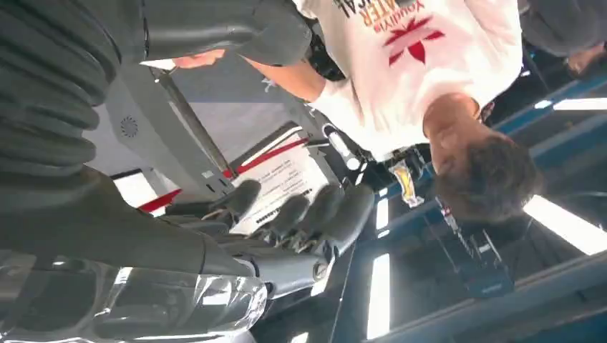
### How far is point [339, 167] from where the picture was taken? Measure in centimetres. No need to be exact. Don't use digits.
Seven hundred seventy-three centimetres.

### Tell me the distance from the viewpoint to point [268, 191]. Measure in centimetres. No need to be exact. Don't use digits.
Seven hundred ninety centimetres.

### Calculate the distance from point [180, 205] to point [268, 191]. Measure in centimetres. No need to be exact. Don't use digits.
Six hundred fifty-nine centimetres.

### Looking at this photo, what's the depth of point [180, 205]? Measure in centimetres. No need to be exact. Don't use digits.
One hundred thirty-three centimetres.

### How far is point [457, 66] from me, looking through this camera? Measure in centimetres. No need to be exact. Don't use digits.
Seventy-eight centimetres.

